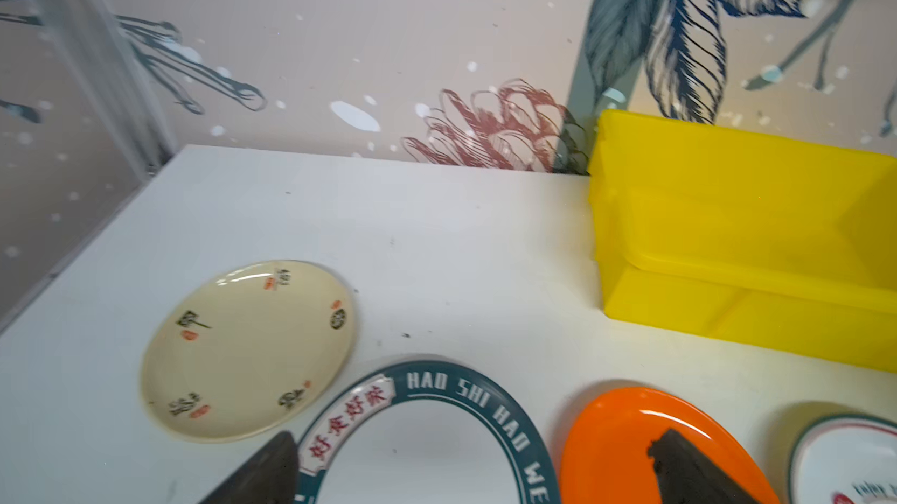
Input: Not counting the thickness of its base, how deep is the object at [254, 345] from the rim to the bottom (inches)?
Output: 0.5 inches.
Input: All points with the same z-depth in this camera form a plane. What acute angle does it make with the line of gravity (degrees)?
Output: 46°.
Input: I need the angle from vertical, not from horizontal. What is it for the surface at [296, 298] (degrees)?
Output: 77°.
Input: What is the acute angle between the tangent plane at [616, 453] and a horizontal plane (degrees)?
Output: 4°.
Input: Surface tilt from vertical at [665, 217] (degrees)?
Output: 89°.
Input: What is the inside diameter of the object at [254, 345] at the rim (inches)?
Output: 5.5 inches.
